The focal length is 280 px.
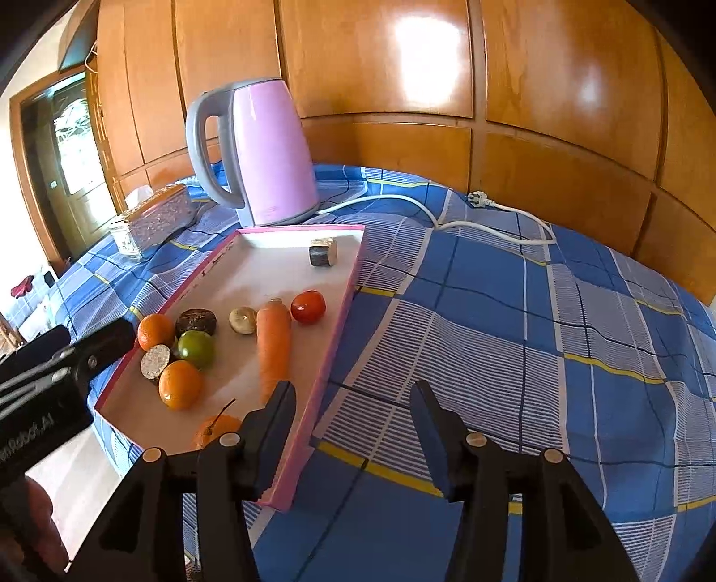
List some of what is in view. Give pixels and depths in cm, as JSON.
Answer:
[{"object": "green fruit", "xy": [196, 348], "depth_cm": 19.9}, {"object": "carrot", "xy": [273, 340], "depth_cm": 20.1}, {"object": "red tomato", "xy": [308, 306], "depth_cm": 23.1}, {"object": "pale bulb", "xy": [242, 319], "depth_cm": 22.9}, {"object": "pink-rimmed tray", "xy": [342, 308], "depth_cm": 21.6}]

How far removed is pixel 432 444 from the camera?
0.081 meters

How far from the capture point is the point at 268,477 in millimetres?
72

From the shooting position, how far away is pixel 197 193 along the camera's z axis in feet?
2.183

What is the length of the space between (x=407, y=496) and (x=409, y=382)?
0.086 meters

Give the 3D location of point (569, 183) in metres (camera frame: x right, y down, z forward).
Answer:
(0.387, -0.229, 0.335)

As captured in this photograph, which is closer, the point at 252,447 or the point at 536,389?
the point at 252,447

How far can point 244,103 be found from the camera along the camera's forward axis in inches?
10.73

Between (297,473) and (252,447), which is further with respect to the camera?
(297,473)

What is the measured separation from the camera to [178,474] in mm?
60

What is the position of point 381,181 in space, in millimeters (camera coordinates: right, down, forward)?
(55, -249, 482)

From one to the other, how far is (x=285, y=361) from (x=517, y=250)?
13.01 inches

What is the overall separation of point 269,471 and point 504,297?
27.7 cm

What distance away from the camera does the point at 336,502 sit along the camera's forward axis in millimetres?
136

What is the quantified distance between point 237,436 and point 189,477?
0.84 inches

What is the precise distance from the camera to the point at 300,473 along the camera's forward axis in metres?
0.150

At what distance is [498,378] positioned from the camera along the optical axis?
0.195 m

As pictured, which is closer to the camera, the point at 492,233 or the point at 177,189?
the point at 492,233
